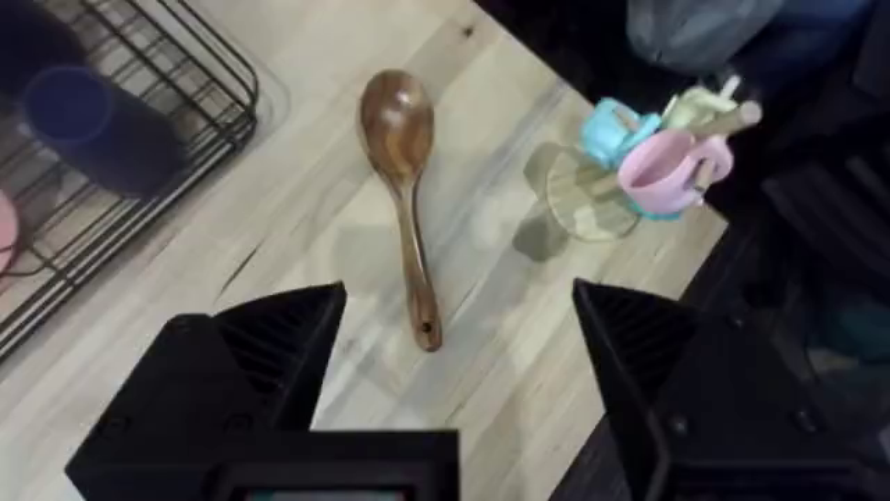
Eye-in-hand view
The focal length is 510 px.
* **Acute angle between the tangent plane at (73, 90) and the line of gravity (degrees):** 87°
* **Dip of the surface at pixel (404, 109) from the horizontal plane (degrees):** 10°
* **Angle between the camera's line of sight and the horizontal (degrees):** 78°
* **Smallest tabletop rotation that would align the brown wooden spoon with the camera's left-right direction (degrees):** 87°
